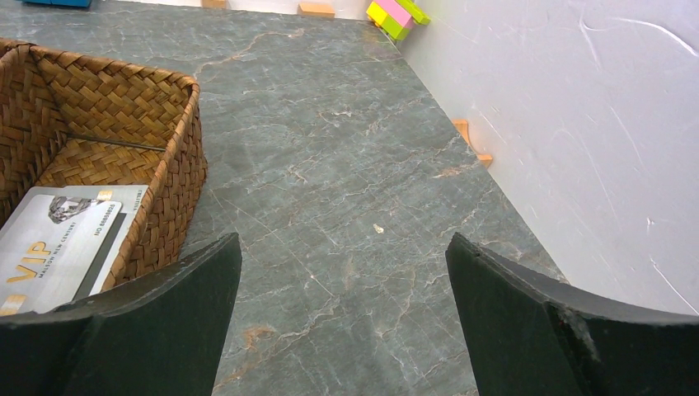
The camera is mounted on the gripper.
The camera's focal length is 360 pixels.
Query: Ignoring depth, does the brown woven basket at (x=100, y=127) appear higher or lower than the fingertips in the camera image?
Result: higher
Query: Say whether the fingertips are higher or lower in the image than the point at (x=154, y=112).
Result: lower
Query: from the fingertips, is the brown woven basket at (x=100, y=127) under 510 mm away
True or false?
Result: true
